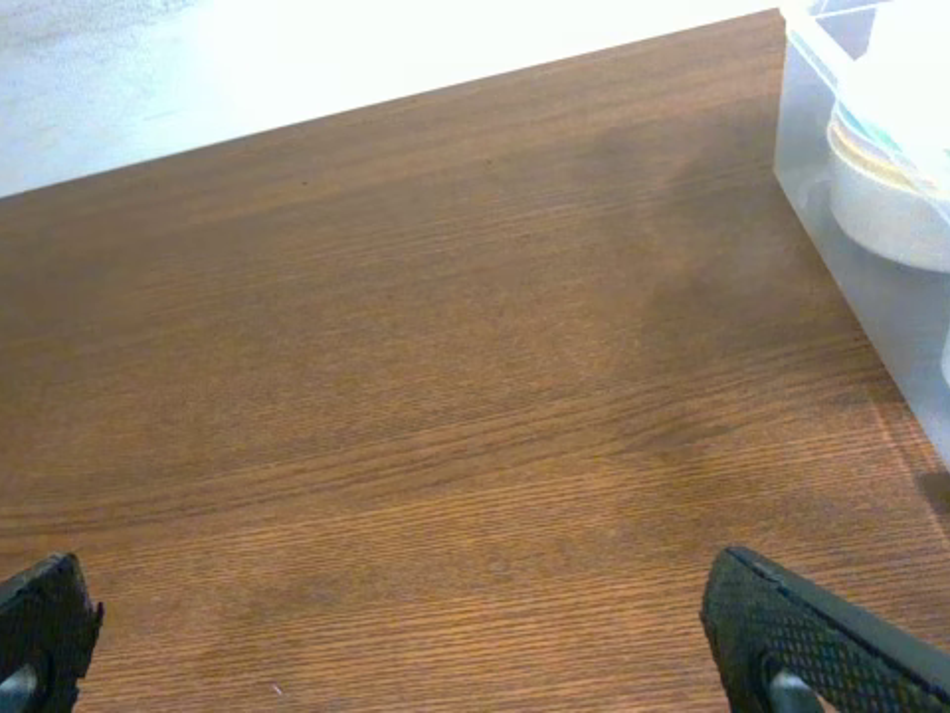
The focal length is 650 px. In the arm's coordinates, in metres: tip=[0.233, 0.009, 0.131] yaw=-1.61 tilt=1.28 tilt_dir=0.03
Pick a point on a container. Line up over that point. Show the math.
Container: pixel (907, 161)
Going straight down, the gripper lands: below the image
Gap right in the image ≈ 0.167 m
Gap up in the image ≈ 0.161 m
Image right, in the arm's axes = (cos(yaw), sin(yaw)) = (cos(-1.61), sin(-1.61)) = (-0.039, -0.999)
Image up, in the arm's axes = (-sin(yaw), cos(yaw)) = (0.999, -0.039)
Move = gap right * image right + gap up * image up = 0.167 * (-0.039, -0.999) + 0.161 * (0.999, -0.039) = (0.154, -0.173) m
Target = tip + move = (0.233, 0.009) + (0.154, -0.173) = (0.387, -0.164) m
Distance to move = sqrt(0.154^2 + (-0.173)^2) = 0.232 m
Lined up before moving (within 0.02 m)? 0.232 >= 0.02, so no
